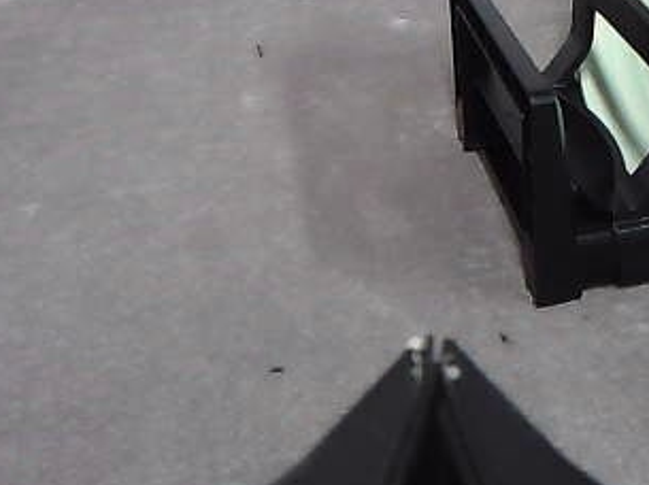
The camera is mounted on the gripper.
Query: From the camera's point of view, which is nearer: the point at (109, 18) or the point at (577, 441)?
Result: point at (577, 441)
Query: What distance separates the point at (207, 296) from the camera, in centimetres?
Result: 35.2
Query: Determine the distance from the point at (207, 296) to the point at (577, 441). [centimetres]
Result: 14.3
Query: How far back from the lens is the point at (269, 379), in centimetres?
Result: 31.4
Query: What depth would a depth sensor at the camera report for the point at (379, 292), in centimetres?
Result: 34.1
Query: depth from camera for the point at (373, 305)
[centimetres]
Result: 33.6
